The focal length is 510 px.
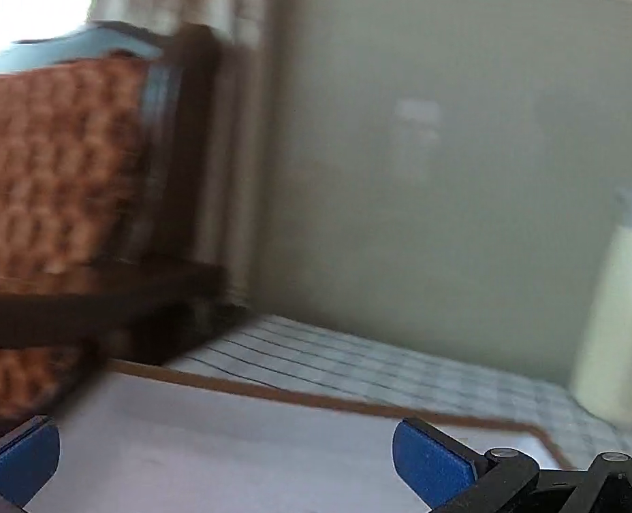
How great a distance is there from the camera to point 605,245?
2.010 feet

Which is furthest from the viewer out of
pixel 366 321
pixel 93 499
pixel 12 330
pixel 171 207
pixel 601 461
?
pixel 366 321

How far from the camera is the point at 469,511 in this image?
74 mm

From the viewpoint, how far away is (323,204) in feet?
2.406

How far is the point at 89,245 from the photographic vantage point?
57.7 cm

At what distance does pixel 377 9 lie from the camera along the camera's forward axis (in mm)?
688

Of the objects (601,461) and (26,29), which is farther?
(26,29)

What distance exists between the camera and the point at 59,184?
2.005ft

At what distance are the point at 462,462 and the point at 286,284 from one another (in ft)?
2.165

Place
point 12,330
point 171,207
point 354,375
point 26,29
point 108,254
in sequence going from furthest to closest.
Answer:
point 26,29
point 171,207
point 108,254
point 354,375
point 12,330

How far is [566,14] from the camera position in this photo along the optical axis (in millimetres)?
605

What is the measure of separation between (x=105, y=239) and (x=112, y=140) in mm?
132

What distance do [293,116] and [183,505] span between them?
0.592 meters

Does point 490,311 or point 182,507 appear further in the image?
point 490,311

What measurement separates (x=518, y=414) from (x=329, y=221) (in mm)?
377

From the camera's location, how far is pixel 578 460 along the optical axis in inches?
15.60

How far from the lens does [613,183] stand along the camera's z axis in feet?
1.984

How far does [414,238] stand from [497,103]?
0.224m

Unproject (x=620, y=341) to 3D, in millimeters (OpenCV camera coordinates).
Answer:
(347, 85, 495)

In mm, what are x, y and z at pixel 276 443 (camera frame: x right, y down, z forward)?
(-26, 135, 351)

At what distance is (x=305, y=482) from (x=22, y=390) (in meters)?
0.457

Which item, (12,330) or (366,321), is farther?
(366,321)

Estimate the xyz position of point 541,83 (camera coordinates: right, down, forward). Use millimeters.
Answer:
(318, -239, 627)
